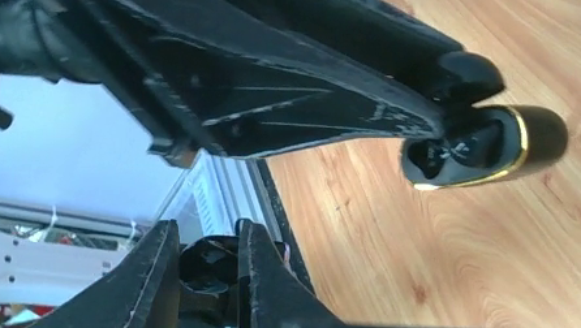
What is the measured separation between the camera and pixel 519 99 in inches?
18.16

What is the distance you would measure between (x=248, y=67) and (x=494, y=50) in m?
0.36

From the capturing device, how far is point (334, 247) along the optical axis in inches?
23.39

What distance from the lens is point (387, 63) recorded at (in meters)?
0.20

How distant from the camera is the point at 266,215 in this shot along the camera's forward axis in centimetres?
71.4

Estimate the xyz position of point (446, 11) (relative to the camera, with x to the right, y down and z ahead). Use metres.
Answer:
(0.143, -0.143, 0.541)

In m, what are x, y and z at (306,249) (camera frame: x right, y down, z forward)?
(0.016, 0.095, 0.629)

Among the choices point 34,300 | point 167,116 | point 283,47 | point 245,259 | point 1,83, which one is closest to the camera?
point 245,259

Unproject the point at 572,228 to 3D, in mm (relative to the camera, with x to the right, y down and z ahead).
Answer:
(192, 45, 408)

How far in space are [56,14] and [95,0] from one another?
1.6cm

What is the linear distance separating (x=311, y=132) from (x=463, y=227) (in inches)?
12.24

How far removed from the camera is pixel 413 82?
188 millimetres

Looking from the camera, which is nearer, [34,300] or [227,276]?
[227,276]

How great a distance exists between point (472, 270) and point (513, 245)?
40 millimetres

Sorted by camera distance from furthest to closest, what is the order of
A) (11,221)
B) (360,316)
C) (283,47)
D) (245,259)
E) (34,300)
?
(11,221) → (360,316) → (34,300) → (283,47) → (245,259)

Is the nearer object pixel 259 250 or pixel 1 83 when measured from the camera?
pixel 259 250

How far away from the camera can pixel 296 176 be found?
0.67m

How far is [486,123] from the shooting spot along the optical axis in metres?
0.18

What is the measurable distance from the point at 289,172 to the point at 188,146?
475 mm

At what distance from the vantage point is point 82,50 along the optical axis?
171 millimetres

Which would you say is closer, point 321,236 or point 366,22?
point 366,22

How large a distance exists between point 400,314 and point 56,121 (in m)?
0.54

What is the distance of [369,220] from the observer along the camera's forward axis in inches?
22.18
